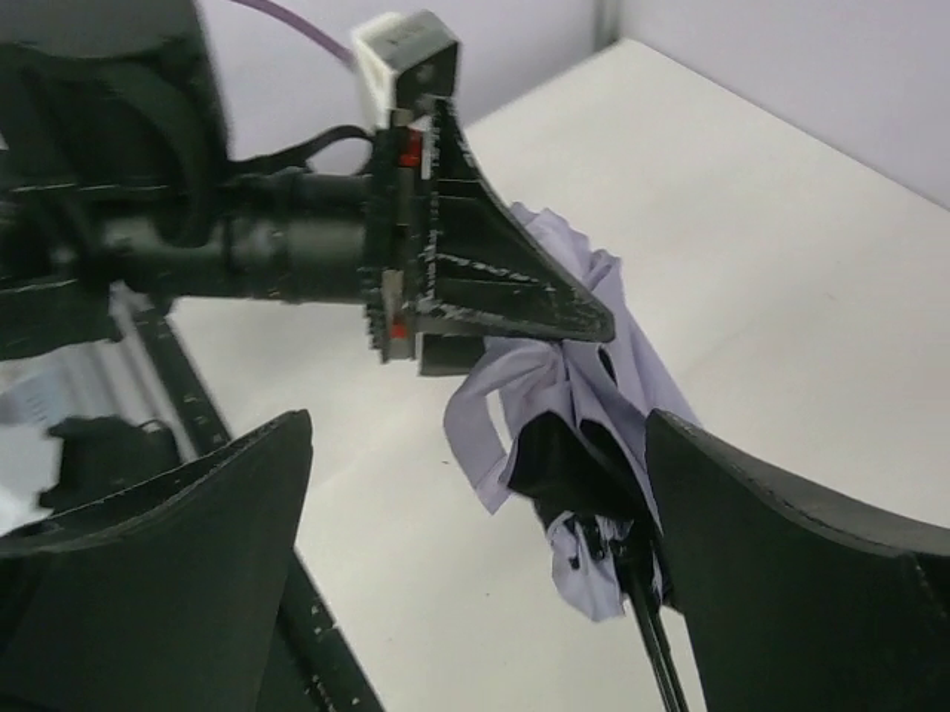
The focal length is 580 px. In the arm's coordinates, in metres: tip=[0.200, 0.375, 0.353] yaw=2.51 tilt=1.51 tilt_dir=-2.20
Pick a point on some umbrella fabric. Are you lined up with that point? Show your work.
Umbrella fabric: at (591, 393)
Spot straight below the gripper: (531, 637)
Offset right in the picture ≈ 0.038 m
Offset up in the picture ≈ 0.038 m
Picture right, in the arm's axes = (cos(yaw), sin(yaw)) = (cos(2.51), sin(2.51)) = (-0.807, 0.590)
Picture up, in the arm's axes = (-sin(yaw), cos(yaw)) = (-0.590, -0.807)
Move = offset right · picture right + offset up · picture up = 0.038 · (-0.807, 0.590) + 0.038 · (-0.590, -0.807) = (-0.053, -0.008) m
New position = tip + move = (0.200, 0.375) + (-0.053, -0.008) = (0.147, 0.367) m
Length of the move = √((-0.053)² + (-0.008)²) = 0.054 m
Lined up (within 0.02 m)? 0.054 ≥ 0.02, so no
